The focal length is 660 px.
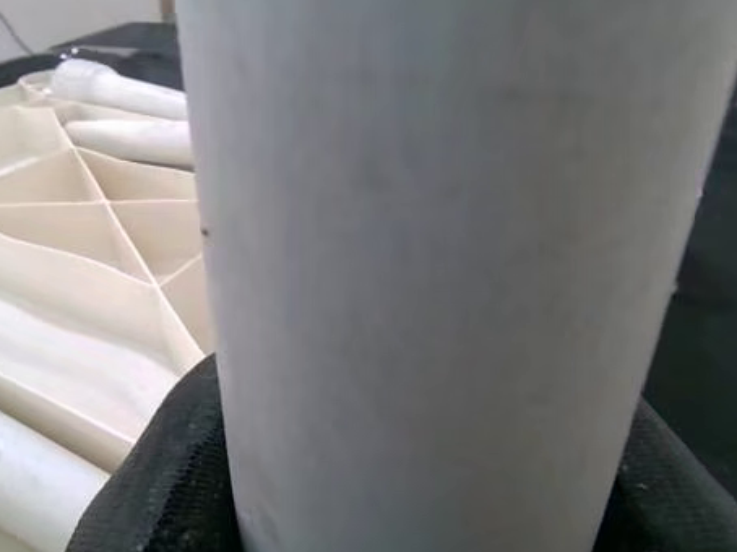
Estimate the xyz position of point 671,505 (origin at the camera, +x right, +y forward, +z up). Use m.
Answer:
(0.028, 0.061, -0.021)

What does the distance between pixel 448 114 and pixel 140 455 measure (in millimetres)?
46

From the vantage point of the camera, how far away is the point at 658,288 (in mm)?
55

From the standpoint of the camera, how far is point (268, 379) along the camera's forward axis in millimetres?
52

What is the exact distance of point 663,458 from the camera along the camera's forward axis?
6.6cm

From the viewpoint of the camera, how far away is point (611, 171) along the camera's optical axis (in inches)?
1.90

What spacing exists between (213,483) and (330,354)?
0.021 m

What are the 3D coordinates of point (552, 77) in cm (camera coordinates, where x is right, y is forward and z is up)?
(1.2, 4.5, 1.3)

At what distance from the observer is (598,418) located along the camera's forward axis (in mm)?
54

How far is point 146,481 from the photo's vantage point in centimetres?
6.1

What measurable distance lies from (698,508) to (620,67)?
0.135 feet

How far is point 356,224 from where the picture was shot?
0.049 meters

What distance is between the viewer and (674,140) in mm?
50

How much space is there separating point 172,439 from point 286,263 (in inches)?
1.05

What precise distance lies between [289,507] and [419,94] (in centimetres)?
3.5

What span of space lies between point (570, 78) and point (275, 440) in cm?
3.5

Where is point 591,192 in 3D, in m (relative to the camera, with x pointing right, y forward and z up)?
(0.016, 0.049, 0.006)

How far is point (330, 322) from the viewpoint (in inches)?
1.98
